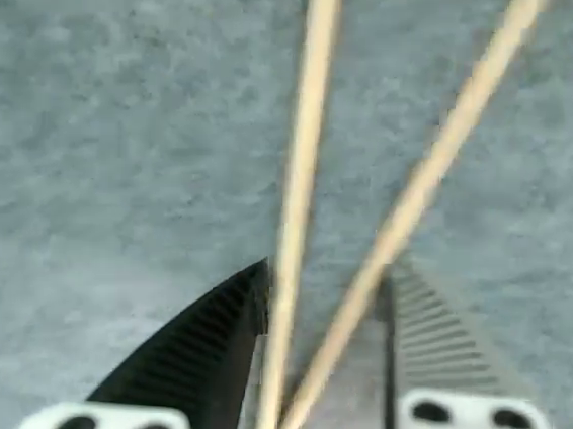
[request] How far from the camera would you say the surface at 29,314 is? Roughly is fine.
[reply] 135mm
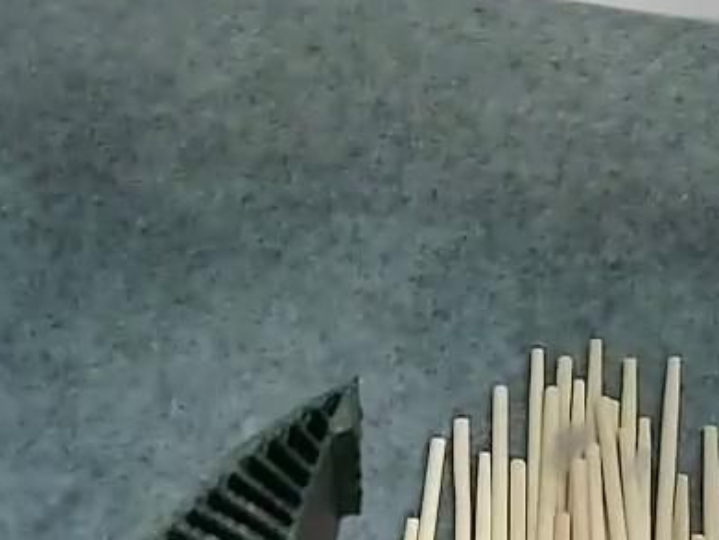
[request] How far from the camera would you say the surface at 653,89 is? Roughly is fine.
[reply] 373mm
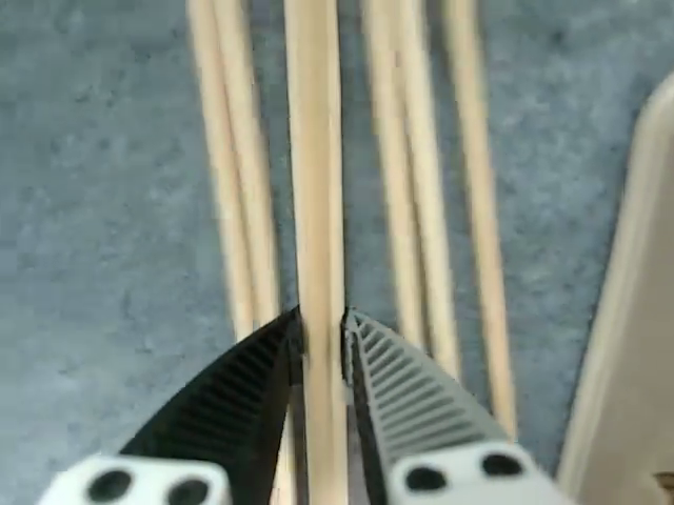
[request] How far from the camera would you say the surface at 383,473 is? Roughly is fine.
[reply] 77mm
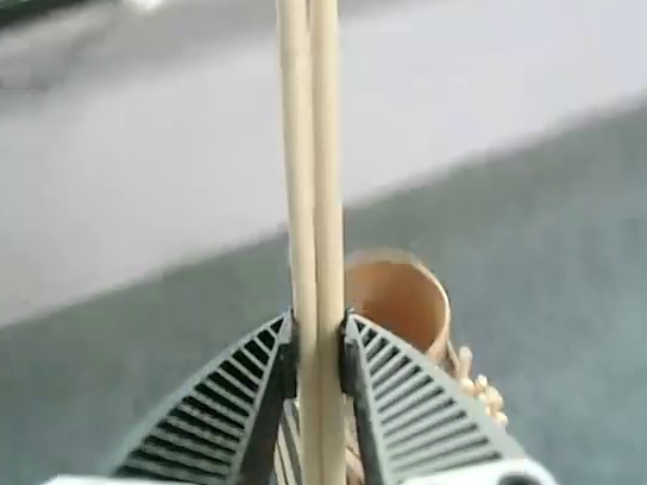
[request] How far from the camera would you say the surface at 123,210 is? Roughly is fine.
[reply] 568mm
